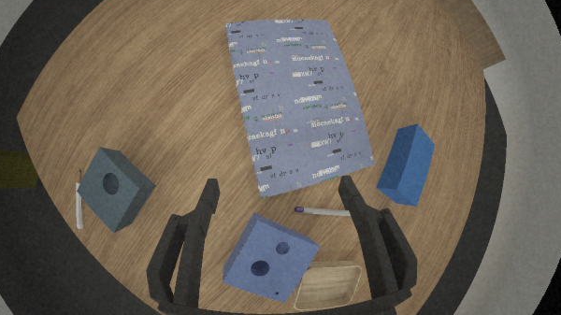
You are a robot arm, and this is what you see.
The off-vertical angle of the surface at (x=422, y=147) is 90°.
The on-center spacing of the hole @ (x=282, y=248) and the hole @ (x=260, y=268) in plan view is 35mm.
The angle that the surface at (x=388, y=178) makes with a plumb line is 0°.
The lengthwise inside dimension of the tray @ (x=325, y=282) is 94mm.
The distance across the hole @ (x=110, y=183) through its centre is 24mm.
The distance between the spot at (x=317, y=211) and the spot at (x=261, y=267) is 100mm.
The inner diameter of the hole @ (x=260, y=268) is 21mm.
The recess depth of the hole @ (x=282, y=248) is 7mm.
